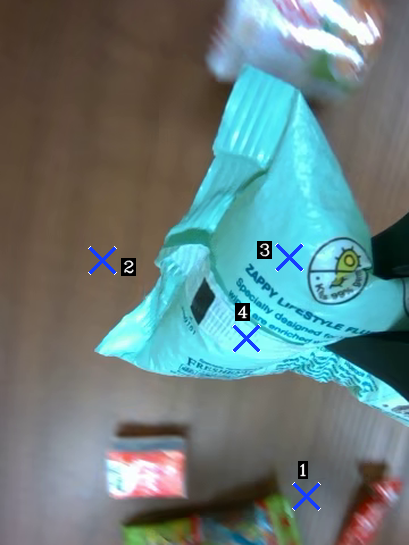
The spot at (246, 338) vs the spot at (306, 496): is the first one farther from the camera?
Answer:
no
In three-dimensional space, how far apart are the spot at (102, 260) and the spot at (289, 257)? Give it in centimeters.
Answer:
30.8cm
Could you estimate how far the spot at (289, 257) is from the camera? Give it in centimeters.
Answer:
7.1cm
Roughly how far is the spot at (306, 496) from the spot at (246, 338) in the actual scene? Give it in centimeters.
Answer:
37.2cm
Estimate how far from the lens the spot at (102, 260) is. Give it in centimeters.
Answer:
35.7cm
